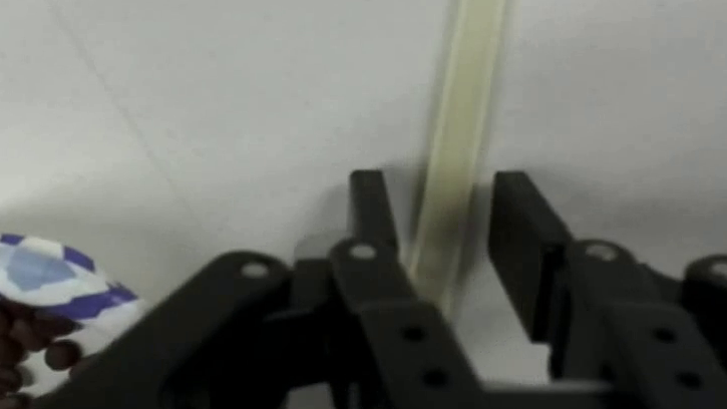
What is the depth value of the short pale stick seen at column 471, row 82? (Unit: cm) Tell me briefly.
The depth is 16.5 cm.

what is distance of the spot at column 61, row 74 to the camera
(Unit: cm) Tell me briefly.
15.8 cm.

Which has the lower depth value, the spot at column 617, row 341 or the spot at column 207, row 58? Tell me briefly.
Pretty sure it's the spot at column 617, row 341.

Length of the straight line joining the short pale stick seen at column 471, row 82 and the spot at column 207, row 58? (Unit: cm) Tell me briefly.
Approximately 5.9 cm.

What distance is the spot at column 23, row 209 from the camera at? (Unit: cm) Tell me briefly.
17.3 cm.

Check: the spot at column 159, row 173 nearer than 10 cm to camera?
No.

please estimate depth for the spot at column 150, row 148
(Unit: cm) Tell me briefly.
I'd estimate 16.8 cm.

